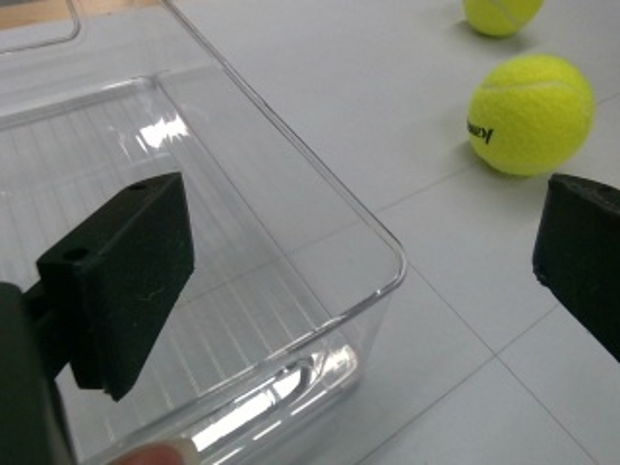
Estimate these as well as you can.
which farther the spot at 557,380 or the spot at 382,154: the spot at 382,154
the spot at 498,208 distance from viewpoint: 23.0 cm
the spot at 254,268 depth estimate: 19.7 cm
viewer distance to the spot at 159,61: 31.7 cm
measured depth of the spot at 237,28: 35.6 cm
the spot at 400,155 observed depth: 25.6 cm
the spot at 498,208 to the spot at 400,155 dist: 6.6 cm
